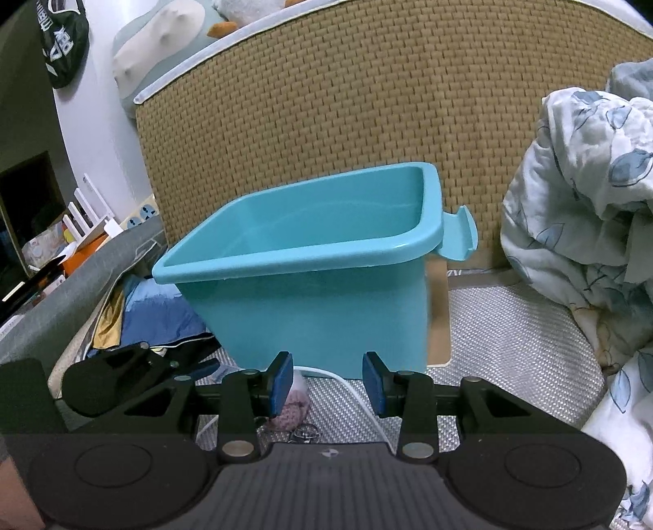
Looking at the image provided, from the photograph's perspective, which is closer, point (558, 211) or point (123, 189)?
point (558, 211)

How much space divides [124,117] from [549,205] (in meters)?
0.835

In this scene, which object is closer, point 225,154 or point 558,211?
point 558,211

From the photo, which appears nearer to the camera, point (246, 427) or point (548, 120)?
point (246, 427)

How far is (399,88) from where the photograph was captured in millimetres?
330

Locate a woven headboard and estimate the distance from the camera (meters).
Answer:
(327,122), 0.381 meters

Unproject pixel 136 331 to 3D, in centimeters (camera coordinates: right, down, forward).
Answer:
(-26.4, 5.7, 36.0)

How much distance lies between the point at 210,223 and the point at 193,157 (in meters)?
0.222

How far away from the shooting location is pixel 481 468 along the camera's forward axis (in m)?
0.046

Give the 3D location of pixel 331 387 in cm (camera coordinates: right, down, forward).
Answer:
(0.4, 9.4, 28.4)

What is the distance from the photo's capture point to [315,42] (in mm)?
321

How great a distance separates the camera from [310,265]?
184mm

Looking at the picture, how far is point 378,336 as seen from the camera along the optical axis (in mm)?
231

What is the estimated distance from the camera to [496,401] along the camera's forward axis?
0.075 metres

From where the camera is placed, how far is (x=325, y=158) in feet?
1.335

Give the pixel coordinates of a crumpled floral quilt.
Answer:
[583,213]

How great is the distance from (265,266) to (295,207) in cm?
18.0

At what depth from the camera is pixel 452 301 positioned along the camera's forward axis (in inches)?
13.28

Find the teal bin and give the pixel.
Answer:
[302, 261]

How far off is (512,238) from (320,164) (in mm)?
277
